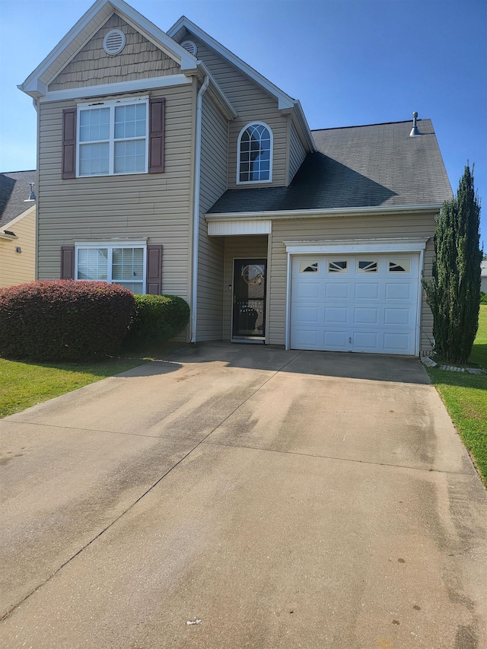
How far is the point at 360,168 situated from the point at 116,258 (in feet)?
23.2

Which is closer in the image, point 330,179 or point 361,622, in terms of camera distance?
point 361,622

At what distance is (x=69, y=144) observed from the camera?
10.8 m

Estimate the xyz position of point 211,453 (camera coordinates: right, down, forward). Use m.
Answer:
(-0.30, 1.21, 3.97)

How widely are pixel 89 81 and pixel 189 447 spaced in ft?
34.0

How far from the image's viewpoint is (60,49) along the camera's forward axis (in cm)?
1052

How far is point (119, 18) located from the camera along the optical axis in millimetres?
10336

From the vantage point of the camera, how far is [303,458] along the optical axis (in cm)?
389

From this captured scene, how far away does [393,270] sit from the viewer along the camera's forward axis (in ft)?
31.4

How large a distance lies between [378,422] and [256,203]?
23.8 ft

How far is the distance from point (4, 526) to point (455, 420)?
14.9ft

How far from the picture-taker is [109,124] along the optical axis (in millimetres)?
10547

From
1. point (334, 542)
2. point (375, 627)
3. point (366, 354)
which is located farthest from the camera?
point (366, 354)

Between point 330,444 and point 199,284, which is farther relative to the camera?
point 199,284

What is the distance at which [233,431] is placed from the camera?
14.9 feet

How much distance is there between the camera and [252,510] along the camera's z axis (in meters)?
2.98

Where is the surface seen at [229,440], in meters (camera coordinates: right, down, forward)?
(-0.14, 1.18, 4.28)

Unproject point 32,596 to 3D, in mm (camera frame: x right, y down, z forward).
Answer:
(-1060, 1368, 2125)

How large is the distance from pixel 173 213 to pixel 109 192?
1874mm

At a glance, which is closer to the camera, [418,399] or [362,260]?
[418,399]

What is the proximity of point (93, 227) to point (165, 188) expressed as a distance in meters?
2.21

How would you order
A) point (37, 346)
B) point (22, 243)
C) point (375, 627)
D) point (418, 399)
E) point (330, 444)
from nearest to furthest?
point (375, 627), point (330, 444), point (418, 399), point (37, 346), point (22, 243)

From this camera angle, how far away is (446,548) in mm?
2586
